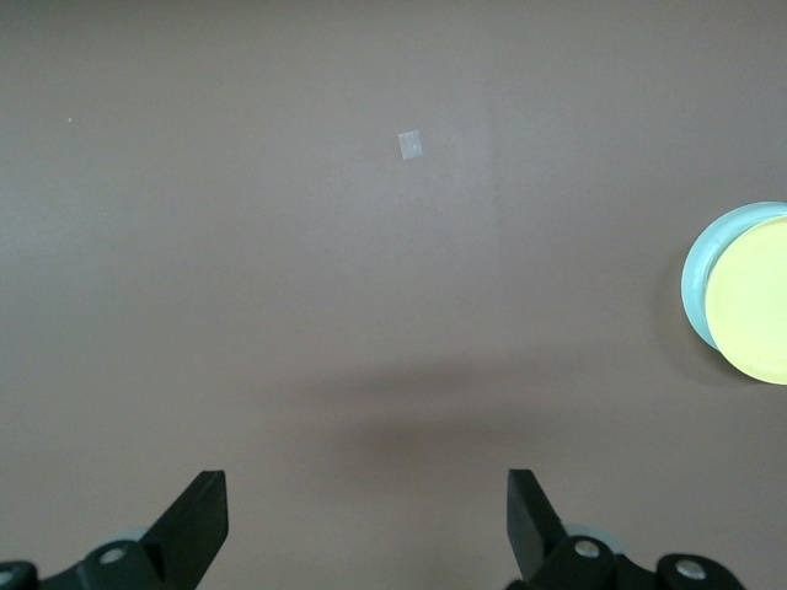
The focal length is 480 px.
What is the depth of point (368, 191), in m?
0.552
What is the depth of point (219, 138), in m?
0.557
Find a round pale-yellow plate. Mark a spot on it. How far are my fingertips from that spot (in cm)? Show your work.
Where the fingertips would meet: at (367, 480), depth ≈ 16.4 cm
Round pale-yellow plate: at (747, 283), depth ≈ 50.3 cm
Ahead = object depth - fingertip depth = 50.3 - 16.4 = 33.9 cm
Right of the fingertips ≈ 38.3 cm
Down from the fingertips ≈ -8.0 cm
Straight-line distance = sqrt(ahead^2 + right^2 + down^2) = sqrt(33.9^2 + 38.3^2 + (-8.0)^2) = 51.8 cm
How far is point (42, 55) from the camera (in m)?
0.561
